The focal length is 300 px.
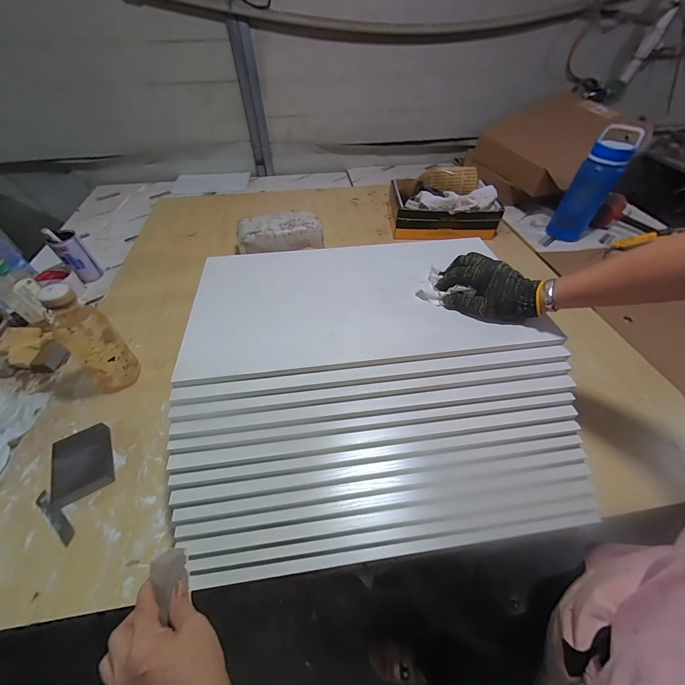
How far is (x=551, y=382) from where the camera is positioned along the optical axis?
1.405 ft

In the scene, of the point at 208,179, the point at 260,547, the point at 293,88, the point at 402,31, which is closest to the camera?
the point at 260,547

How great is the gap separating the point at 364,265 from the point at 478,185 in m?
0.752

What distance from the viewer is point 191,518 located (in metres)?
0.367

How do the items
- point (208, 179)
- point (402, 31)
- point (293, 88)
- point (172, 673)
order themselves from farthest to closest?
1. point (208, 179)
2. point (293, 88)
3. point (402, 31)
4. point (172, 673)

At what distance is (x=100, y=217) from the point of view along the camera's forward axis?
3.391 feet

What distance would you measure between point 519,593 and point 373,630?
1.696ft

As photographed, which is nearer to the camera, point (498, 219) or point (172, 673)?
point (172, 673)

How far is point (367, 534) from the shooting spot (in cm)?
38.6

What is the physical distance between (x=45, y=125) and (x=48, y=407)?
1.169m

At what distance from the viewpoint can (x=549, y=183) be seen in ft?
3.072

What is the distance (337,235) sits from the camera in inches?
36.07

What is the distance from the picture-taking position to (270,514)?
1.231 feet

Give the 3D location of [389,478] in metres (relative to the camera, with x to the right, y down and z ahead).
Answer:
(0.062, 0.180, 0.392)

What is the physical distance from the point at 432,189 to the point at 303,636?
1.532m

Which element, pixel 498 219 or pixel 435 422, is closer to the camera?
pixel 435 422

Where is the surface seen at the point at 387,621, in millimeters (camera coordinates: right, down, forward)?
(150, 924, 977)

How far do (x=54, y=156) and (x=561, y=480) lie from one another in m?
1.828

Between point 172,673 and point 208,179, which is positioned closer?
point 172,673

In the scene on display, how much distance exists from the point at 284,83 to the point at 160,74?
1.376 feet

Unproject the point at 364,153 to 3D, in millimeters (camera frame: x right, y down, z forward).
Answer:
(95, -829, 1292)

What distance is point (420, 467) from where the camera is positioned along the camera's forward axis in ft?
1.303

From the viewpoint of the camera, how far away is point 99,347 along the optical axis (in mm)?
475
